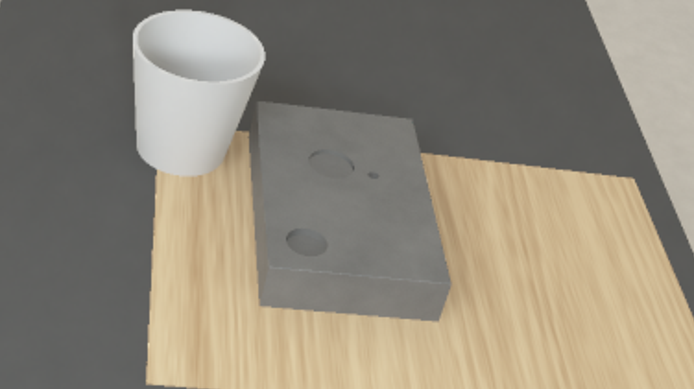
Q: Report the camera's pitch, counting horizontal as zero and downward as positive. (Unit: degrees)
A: 37 degrees.
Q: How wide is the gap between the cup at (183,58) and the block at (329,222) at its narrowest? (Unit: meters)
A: 0.013 metres.
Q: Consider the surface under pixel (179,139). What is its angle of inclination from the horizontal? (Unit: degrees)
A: 81 degrees.
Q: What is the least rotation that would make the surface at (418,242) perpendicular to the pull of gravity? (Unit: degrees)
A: 0 degrees.
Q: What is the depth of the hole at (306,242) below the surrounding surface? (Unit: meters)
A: 0.006 metres.
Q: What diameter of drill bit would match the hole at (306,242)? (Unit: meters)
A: 0.027 metres.
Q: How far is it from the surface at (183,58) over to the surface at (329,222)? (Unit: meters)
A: 0.173 metres.
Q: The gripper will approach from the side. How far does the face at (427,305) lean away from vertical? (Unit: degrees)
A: 0 degrees.
